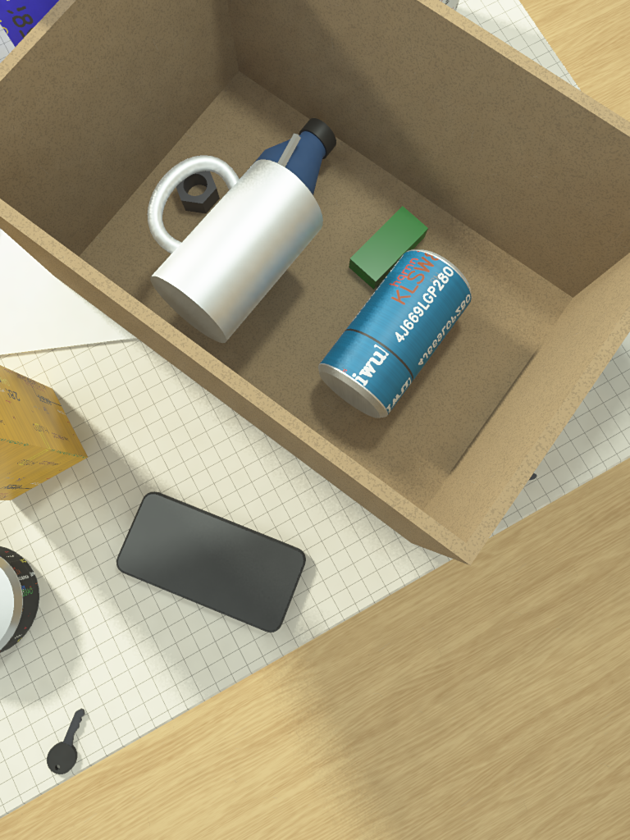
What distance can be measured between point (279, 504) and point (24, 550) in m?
0.209

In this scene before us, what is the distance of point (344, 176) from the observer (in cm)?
49.5

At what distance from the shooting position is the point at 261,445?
46.3 centimetres

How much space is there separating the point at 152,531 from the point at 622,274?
1.279 ft

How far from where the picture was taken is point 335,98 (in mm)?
455

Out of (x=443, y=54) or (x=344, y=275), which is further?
(x=344, y=275)

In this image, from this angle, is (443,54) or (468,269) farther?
(468,269)

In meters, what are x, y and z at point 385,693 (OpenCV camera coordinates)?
(0.127, 0.496, 1.008)

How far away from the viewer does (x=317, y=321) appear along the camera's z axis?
474mm

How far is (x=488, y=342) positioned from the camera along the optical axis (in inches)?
18.59

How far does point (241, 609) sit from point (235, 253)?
10.54 inches

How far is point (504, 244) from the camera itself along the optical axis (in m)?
0.477

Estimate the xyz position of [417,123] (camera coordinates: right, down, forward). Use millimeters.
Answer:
(77, -224, 420)

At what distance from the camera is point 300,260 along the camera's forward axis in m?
0.483

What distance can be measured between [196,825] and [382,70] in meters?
1.148

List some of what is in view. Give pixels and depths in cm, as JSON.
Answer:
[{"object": "can", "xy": [396, 332], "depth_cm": 40.5}, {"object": "nut", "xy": [202, 199], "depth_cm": 47.2}]

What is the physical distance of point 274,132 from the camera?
1.644ft
